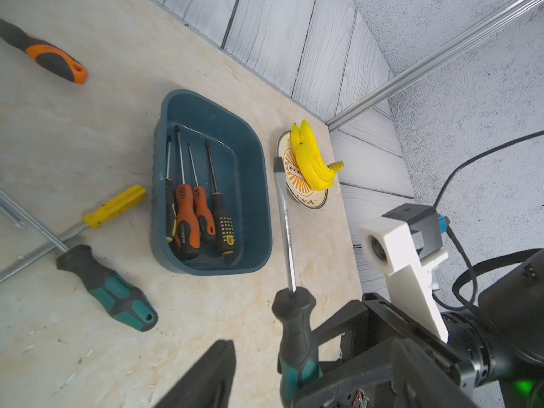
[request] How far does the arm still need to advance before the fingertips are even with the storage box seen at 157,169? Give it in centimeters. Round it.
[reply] 21 centimeters
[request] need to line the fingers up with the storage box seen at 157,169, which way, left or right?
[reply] left
